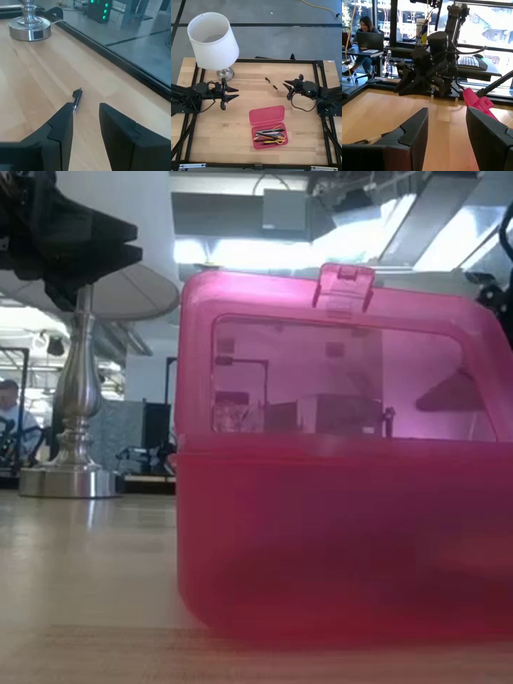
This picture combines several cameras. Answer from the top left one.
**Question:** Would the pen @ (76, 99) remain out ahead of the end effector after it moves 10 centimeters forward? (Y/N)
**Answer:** Y

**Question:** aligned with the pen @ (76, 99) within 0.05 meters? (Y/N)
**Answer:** N

